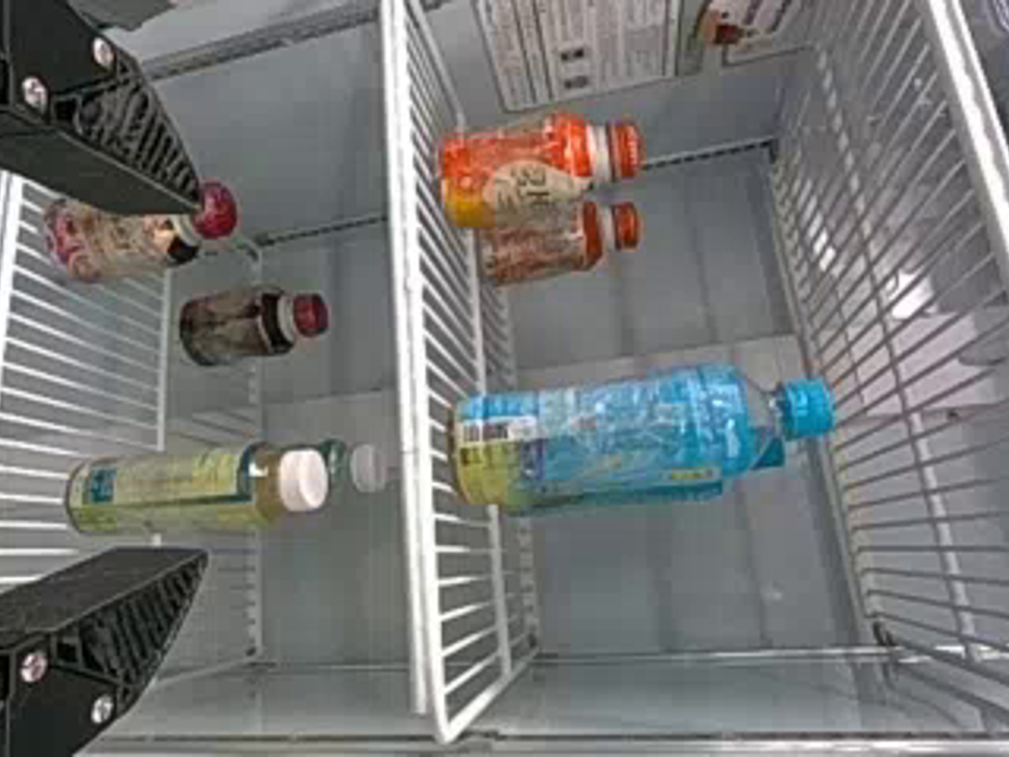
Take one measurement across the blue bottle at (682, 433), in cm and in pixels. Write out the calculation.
True span ≈ 20.4 cm
Opposite edges: (456, 459), (832, 417)
Span in pixels = √((832 − 456)² + (459 − 417)²) = 378 px
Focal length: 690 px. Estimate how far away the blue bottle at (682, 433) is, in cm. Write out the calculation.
Distance from the camera = focal length × true span / span in pixels = 690 × 20.4 / 378 = 37.2 cm
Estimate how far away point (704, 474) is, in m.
0.369
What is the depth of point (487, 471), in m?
0.385
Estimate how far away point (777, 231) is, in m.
0.662
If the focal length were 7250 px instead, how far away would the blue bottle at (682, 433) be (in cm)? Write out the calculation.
Distance from the camera = focal length × true span / span in pixels = 7250 × 20.4 / 378 = 391.3 cm
